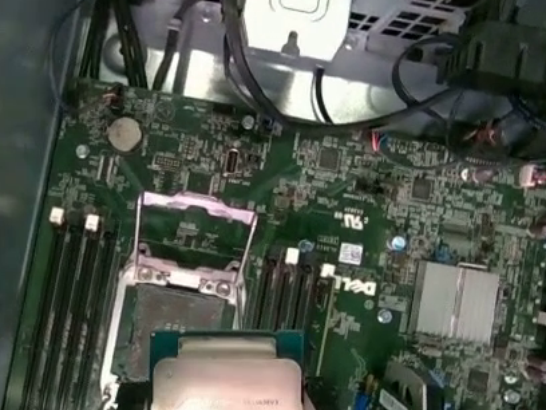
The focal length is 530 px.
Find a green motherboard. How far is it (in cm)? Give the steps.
Position in the image: (404, 269)
Edges: (31, 267), (536, 310)
Apparent size = √((536 − 31)² + (310 − 267)²) = 507 px
Physical size ≈ 30.2 cm
Distance from the camera = focal length × physical size ÷ apparent size = 530 × 30.2 ÷ 507 = 31.6 cm
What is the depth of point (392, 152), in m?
0.32
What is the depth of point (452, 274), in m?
0.31
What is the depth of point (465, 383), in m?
0.31
